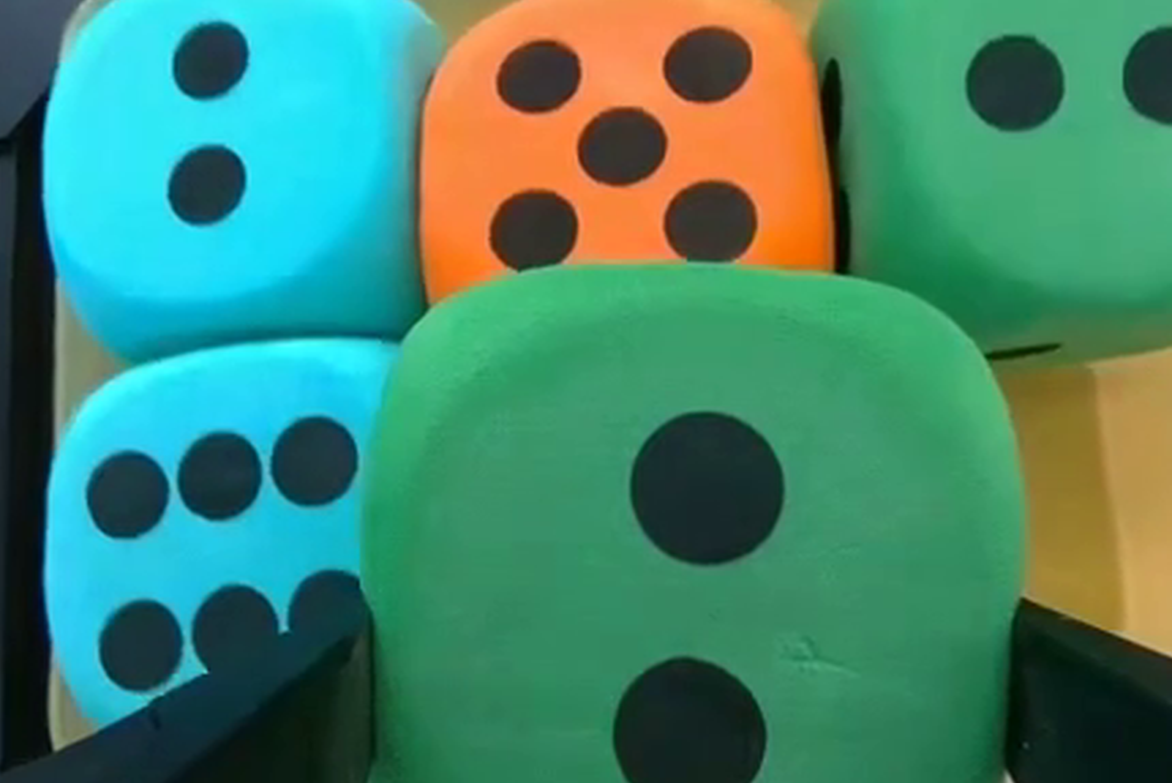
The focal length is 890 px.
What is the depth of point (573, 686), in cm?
9.6
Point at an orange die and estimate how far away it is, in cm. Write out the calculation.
Position in the image: (622, 162)
Opposite edges: (424, 147), (818, 114)
Apparent size = sqrt((818 - 424)^2 + (147 - 114)^2) = 395 px
Actual size: about 7.3 cm
Distance from the camera = focal length * actual size / apparent size = 890 * 7.3 / 395 = 16.4 cm
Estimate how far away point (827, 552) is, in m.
0.095
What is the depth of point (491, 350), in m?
0.096
